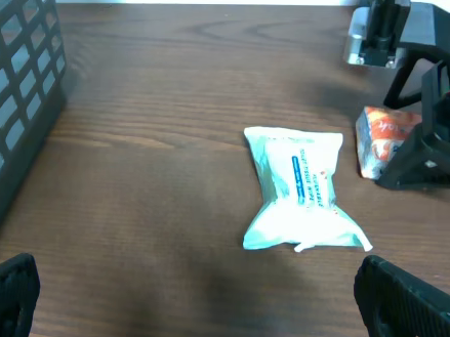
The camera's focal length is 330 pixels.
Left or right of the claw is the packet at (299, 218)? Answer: right
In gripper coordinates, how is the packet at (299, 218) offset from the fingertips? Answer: right by 2.8in, then down by 2.4in, then forward by 4.3in
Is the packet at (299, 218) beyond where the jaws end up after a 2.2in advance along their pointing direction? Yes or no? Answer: yes
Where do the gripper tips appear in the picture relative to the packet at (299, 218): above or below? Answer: below
